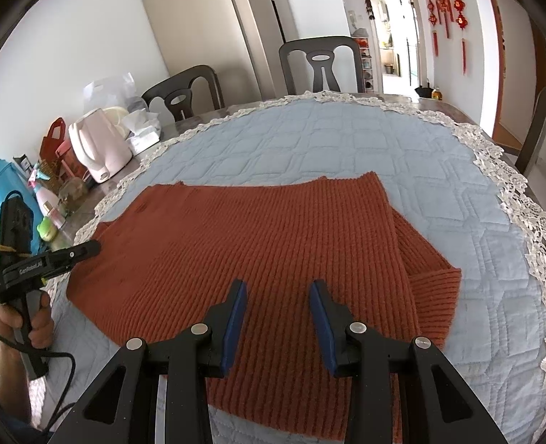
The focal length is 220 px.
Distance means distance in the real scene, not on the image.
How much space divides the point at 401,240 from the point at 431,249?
0.083 ft

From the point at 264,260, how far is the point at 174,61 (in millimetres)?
1379

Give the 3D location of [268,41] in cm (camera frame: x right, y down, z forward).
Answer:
(-2.9, -93.3, 86.4)

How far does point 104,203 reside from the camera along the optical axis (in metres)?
0.37

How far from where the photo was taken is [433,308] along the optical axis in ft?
0.31

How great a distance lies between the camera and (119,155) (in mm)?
496

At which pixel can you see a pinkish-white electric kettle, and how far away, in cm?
(98,147), 43.6 cm

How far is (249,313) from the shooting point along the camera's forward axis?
0.13 m

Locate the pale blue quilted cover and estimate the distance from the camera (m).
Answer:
(350, 147), 0.261 m

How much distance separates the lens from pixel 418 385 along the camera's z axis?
4.3 cm

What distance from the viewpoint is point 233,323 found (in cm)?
8.4

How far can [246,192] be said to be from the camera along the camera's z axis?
227 mm

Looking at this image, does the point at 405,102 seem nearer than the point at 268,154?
No

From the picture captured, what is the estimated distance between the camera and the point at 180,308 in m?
0.14

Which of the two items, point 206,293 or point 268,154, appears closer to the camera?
point 206,293

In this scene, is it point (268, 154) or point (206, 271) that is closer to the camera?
point (206, 271)

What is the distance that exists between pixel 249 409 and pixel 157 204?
0.25 m

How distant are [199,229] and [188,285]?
62 millimetres

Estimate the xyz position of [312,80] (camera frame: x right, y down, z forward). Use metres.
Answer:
(0.203, -0.749, 0.981)
